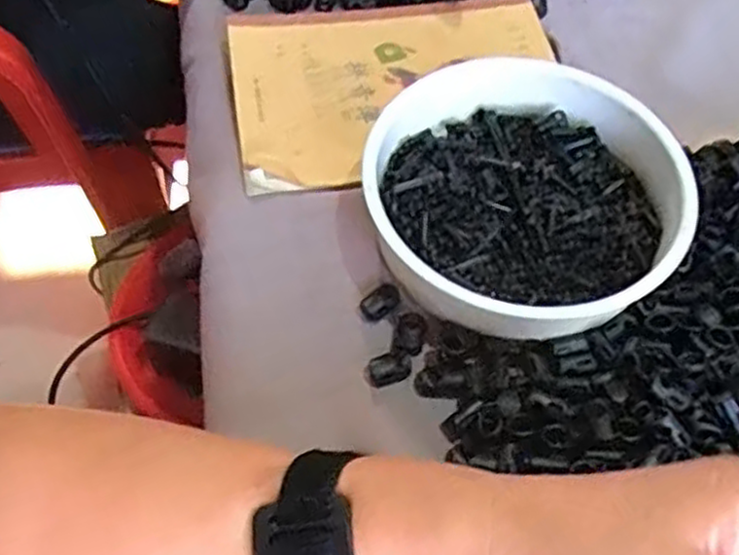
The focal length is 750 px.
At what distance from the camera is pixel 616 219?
0.392 m

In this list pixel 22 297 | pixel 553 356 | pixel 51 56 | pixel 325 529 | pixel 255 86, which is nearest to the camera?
pixel 325 529

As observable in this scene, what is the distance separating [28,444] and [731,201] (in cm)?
34.7

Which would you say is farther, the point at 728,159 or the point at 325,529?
the point at 728,159

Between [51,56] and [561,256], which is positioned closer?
[561,256]

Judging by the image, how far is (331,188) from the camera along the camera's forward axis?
42.8 cm

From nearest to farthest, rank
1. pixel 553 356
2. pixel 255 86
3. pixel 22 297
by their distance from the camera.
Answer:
1. pixel 553 356
2. pixel 255 86
3. pixel 22 297

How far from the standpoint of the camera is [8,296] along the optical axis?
3.339 ft

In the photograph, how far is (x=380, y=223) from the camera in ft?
1.191

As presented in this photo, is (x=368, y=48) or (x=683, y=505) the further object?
(x=368, y=48)

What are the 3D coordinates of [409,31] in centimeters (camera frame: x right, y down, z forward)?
(2.7, -16.2, 49.7)

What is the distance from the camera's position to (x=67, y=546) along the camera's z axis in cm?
27.1

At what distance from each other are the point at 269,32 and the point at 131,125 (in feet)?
0.824

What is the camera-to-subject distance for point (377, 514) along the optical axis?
26.0 cm

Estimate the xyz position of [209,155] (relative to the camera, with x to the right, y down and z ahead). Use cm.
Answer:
(-9.7, -7.4, 45.5)

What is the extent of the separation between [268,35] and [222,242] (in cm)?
16.3

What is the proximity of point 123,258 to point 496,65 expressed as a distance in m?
0.400

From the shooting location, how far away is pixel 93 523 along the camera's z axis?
27.1 centimetres

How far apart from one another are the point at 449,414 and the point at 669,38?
0.314 metres

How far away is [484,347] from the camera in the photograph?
36.3cm

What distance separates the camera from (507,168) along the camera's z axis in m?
0.409

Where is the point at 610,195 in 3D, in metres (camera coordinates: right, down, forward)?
(0.129, -0.044, 0.403)

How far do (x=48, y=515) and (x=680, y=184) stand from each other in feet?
1.055
